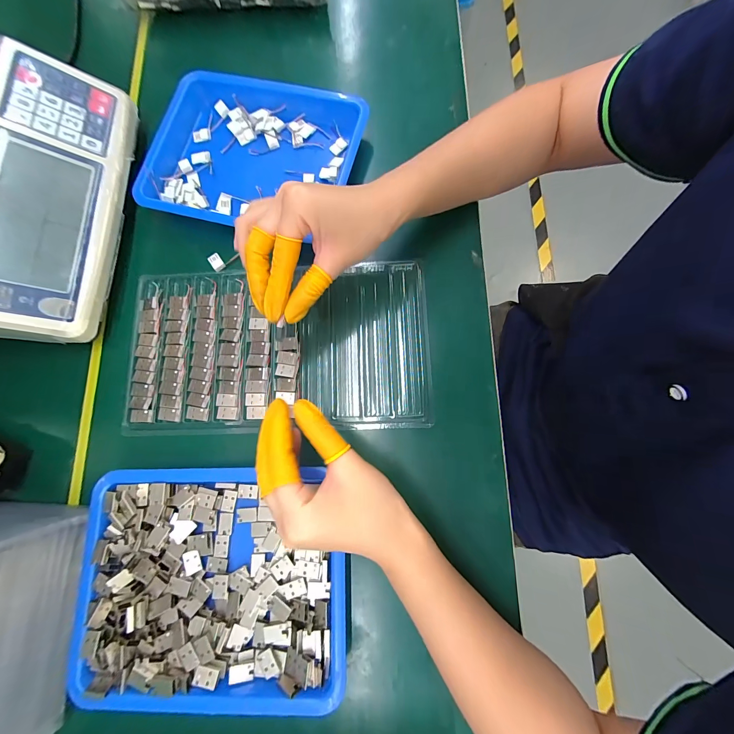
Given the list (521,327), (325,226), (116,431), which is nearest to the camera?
(325,226)

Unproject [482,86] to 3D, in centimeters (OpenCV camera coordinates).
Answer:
(52.2, -126.4, 141.8)

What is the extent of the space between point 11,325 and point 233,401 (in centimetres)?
18.8

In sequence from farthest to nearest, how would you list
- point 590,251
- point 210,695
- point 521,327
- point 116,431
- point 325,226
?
point 590,251 → point 521,327 → point 116,431 → point 210,695 → point 325,226

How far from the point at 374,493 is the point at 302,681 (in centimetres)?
16.4

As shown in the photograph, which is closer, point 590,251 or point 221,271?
point 221,271

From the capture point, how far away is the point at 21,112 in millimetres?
282

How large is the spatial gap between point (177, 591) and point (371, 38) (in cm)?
61.5

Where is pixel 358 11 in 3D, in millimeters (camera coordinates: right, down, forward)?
(-10, -432, 382)

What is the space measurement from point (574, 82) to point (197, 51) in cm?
47.3

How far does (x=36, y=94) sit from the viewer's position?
290 mm

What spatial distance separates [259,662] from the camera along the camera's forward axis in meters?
0.245

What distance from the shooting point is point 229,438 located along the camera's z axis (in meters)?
0.296

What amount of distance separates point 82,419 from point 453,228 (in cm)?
40.5

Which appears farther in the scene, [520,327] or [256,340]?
[520,327]

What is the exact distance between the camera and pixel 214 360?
0.301 m

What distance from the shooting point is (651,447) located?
22.4cm

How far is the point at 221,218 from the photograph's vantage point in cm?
31.0

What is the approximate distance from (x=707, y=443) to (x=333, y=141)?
40.9 cm

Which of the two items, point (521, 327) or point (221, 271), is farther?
point (521, 327)

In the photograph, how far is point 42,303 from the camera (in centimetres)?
27.7

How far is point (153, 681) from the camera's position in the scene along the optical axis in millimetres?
237

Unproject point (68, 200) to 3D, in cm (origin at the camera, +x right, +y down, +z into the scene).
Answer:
(-28.2, -15.8, 29.7)
